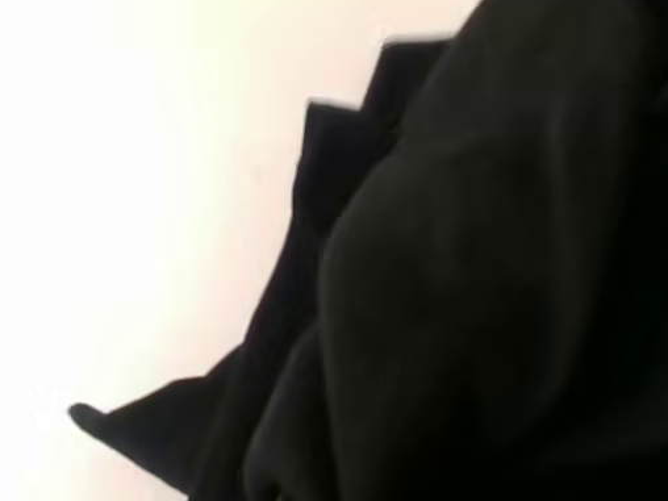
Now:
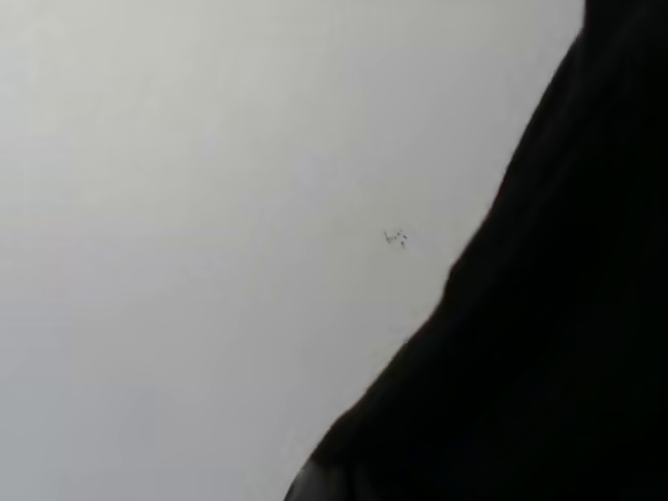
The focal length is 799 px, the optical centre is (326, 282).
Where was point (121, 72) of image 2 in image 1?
out of view
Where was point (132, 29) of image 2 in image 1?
out of view
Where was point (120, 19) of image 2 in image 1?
out of view
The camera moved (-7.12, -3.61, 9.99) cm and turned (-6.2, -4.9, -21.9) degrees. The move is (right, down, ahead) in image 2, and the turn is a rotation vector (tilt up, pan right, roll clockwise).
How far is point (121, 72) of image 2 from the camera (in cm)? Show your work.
Same point in image 1: out of view, so can't triangulate
Estimated depth ~ 18.8 cm
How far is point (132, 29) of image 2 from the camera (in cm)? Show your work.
Same point in image 1: out of view, so can't triangulate
Estimated depth ~ 18.6 cm
